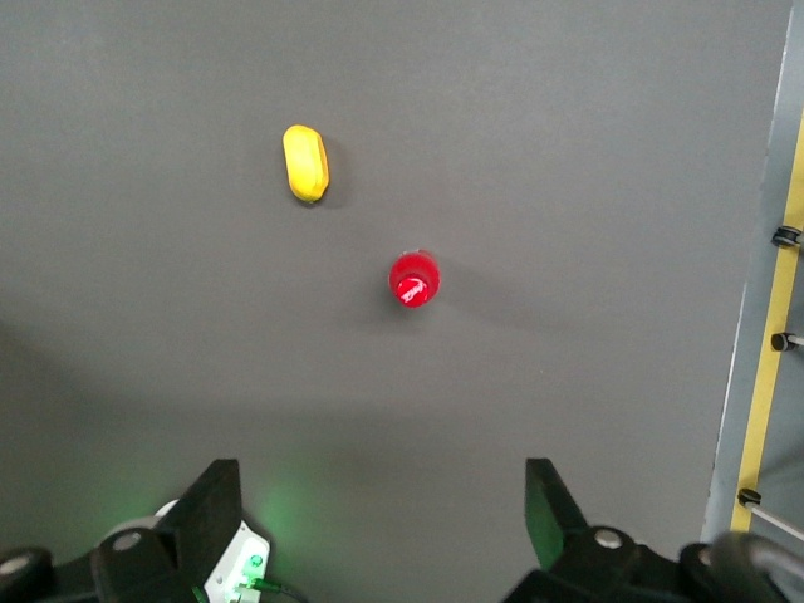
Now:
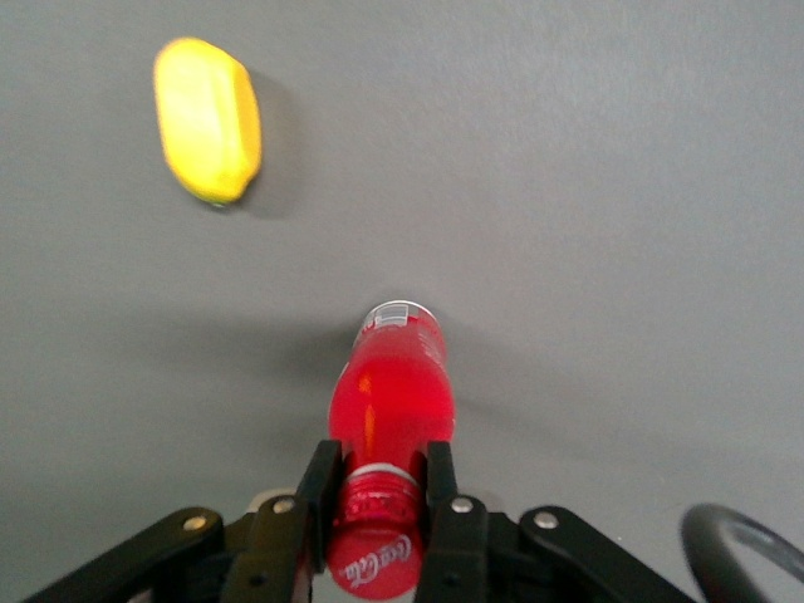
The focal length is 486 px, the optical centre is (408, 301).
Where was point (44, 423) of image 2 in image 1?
[220, 332]
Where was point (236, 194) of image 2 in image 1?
[320, 196]
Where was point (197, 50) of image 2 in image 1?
[301, 130]
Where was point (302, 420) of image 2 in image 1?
[358, 316]
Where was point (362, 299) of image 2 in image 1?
[385, 246]
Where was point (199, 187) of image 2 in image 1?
[304, 194]
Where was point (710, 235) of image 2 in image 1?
[563, 194]
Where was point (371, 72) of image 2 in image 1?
[380, 131]
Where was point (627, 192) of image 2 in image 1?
[516, 177]
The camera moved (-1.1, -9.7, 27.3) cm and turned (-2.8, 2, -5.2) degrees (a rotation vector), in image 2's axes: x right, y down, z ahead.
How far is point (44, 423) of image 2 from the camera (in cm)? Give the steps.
Same point in image 1: (220, 332)
Lens distortion: small
Corrected for the turn = (220, 332) rotated by (2.8, -2, 5.2) degrees = (199, 290)
Shift in x = 199 − 44 = 155 px
Pixels from centre = 199 − 408 = -209 px
Depth = (focal length × move right − pixels from centre × move ahead) / shift = (486 × (-1.1) − (-209) × 27.3) / 155 = (-534.6 − (-5705.7)) / 155 = 5171.1 / 155 = 33.4 cm
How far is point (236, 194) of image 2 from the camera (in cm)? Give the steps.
Same point in image 1: (320, 196)
Lens distortion: small
Corrected for the turn = (320, 196) rotated by (2.8, -2, 5.2) degrees = (312, 162)
Shift in x = 312 − 236 = 76 px
Pixels from centre = 312 − 408 = -96 px
Depth = (focal length × move right − pixels from centre × move ahead) / shift = (486 × (-1.1) − (-96) × 27.3) / 76 = (-534.6 − (-2620.8)) / 76 = 2086.2 / 76 = 27.4 cm
